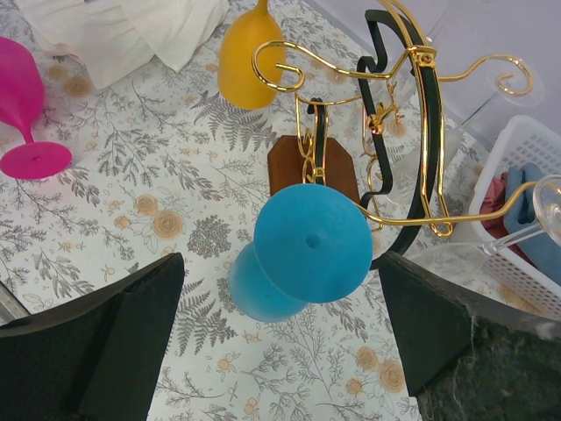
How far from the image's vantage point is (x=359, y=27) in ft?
2.276

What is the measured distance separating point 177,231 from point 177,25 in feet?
1.166

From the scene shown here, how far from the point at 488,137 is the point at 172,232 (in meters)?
0.609

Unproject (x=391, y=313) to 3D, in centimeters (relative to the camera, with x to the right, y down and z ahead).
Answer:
(4.2, 3.9, 13.4)

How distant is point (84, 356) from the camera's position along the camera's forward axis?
7.6cm

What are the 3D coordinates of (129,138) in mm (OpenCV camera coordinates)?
(-225, -111, 497)

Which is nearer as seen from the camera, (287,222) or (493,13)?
(287,222)

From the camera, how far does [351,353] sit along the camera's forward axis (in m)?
0.447

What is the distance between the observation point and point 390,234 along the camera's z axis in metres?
0.529

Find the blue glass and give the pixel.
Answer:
(307,246)

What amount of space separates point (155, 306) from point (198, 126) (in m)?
0.454

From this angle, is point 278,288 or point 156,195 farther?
point 156,195

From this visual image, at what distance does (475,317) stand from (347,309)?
40.8 centimetres

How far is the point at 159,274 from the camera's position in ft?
0.395

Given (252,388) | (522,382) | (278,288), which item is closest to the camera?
(522,382)

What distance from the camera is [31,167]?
0.423 meters

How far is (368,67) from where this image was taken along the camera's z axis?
339 mm

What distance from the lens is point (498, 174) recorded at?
0.576 meters
